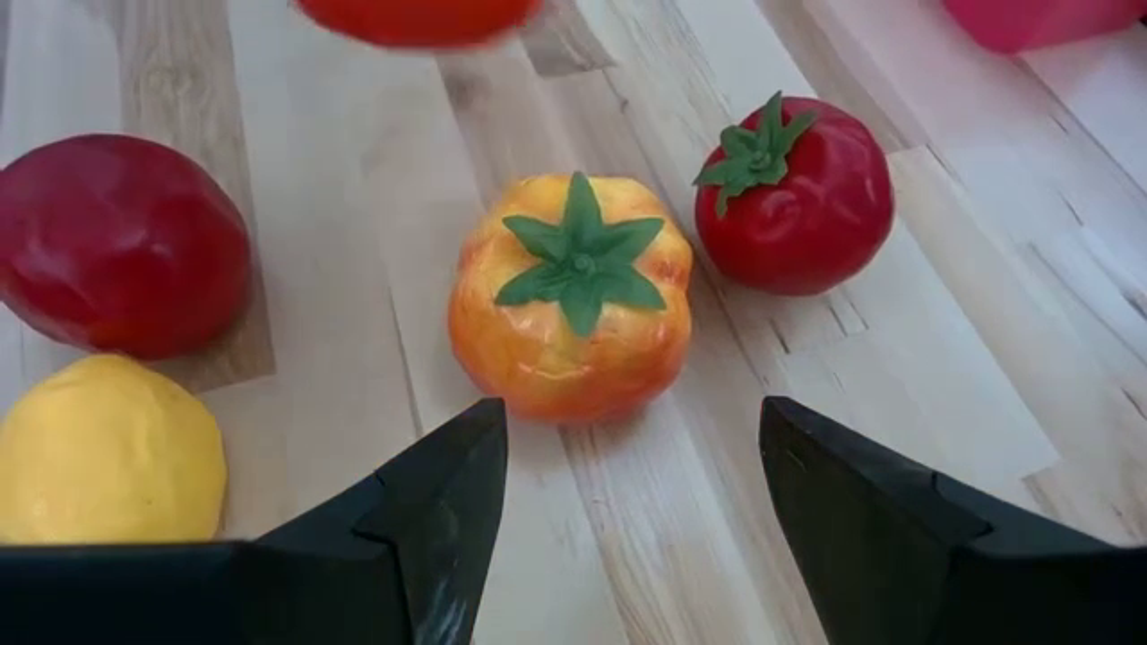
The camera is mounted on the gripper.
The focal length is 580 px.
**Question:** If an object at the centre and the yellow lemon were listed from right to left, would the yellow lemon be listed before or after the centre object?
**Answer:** After

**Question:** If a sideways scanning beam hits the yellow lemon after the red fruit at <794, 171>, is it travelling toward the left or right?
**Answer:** Left

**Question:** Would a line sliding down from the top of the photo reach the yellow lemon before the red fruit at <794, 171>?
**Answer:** No

